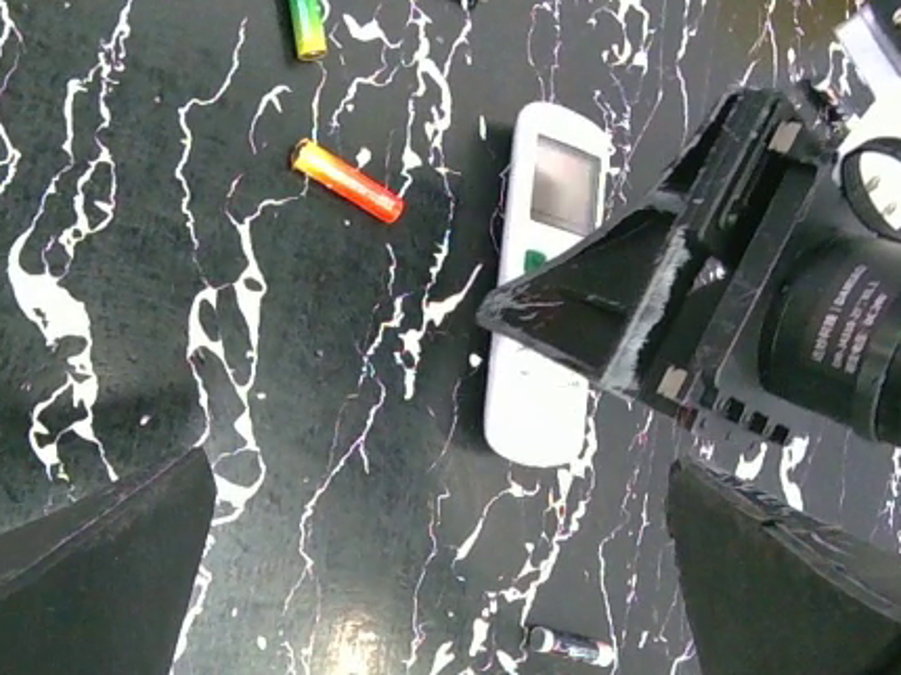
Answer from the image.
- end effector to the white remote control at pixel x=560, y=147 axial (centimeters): 20.0
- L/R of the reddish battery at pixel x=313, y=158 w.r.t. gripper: left
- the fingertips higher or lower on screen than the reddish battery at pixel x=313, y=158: lower
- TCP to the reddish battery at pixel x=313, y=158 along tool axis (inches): 6.0
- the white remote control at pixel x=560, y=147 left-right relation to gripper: right
